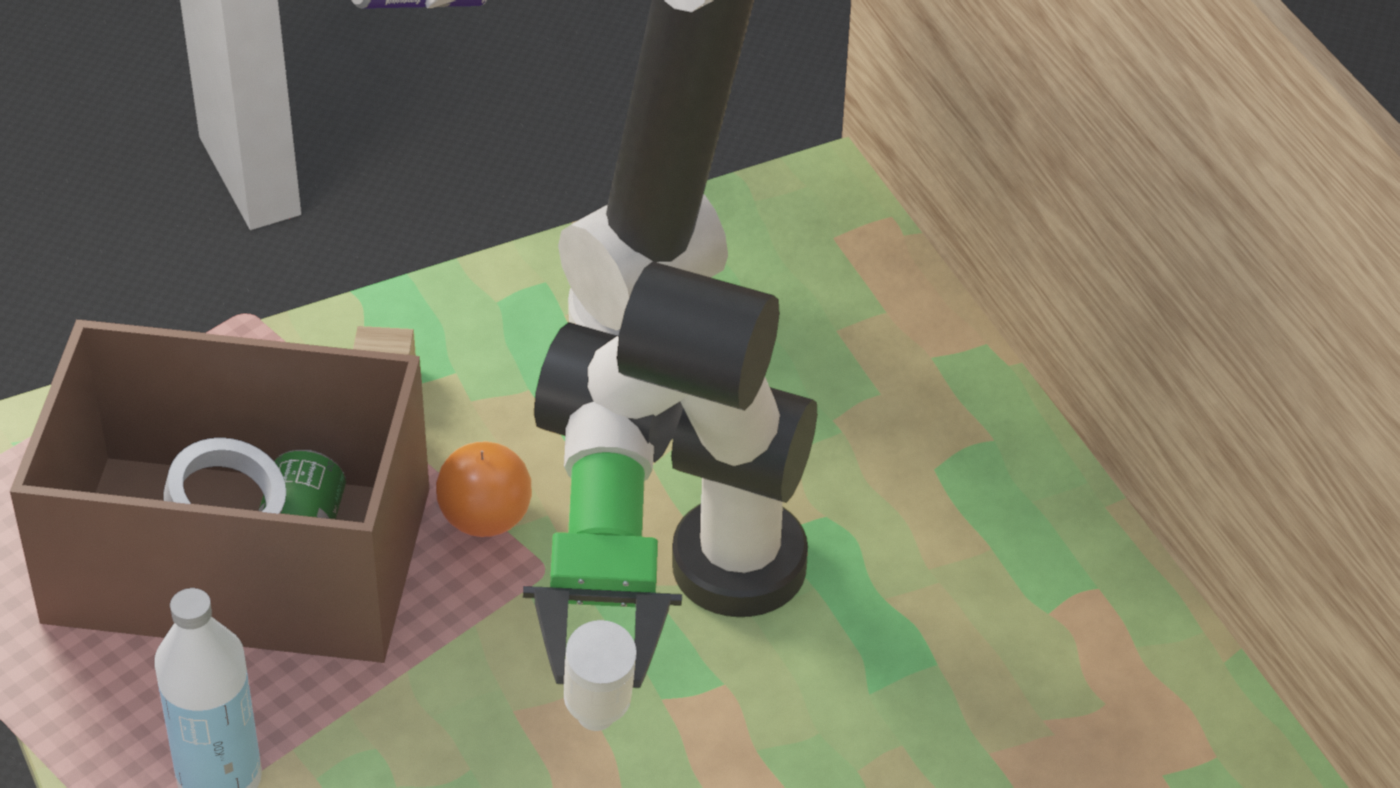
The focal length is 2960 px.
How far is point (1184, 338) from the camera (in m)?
2.46
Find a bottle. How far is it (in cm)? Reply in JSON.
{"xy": [599, 674], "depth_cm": 217.0}
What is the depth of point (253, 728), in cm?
237.6
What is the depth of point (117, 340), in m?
2.55
